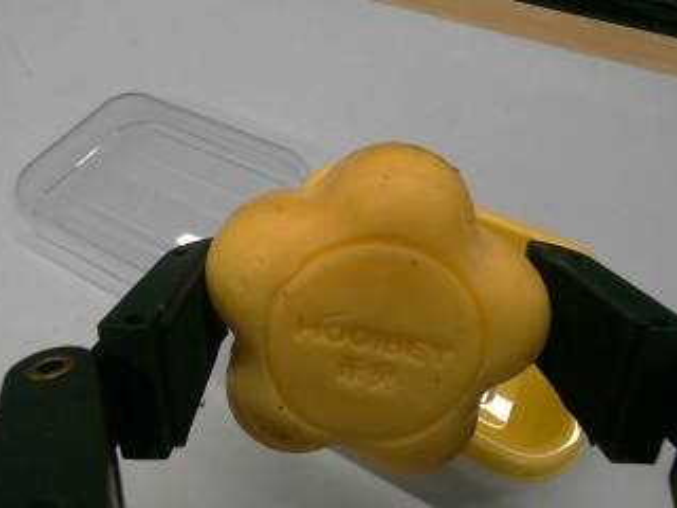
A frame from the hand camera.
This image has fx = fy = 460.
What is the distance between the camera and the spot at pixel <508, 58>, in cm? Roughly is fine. It's about 31cm away.
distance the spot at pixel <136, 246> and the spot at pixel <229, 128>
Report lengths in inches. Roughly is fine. 4in or so.
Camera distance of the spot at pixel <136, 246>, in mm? 222mm, roughly.
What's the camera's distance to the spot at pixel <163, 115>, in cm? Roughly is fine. 27cm from the camera.
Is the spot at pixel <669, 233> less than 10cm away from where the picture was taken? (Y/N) N
